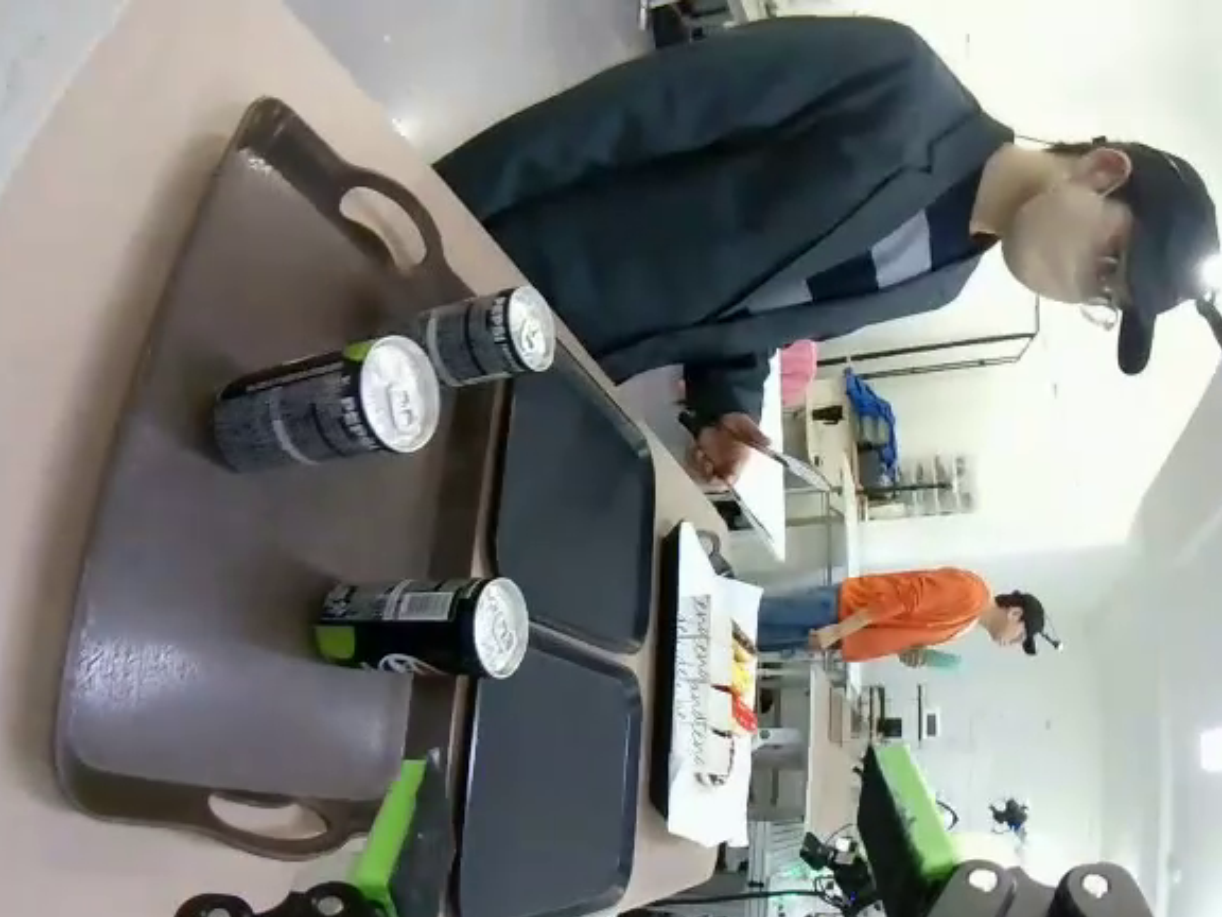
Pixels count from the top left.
**is the Pepsi can seen at <427, 625> thinner than 89 mm across
True or false?**
True.

**Can you tell how far the Pepsi can seen at <427, 625> is from the camera?**
377 mm.

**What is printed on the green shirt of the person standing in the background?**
The shirt is orange, not green.

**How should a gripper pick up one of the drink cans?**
Close gently around the middle of the can's side, using just enough force to lift it without denting it.

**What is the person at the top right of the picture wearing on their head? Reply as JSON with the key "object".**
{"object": "black cap"}

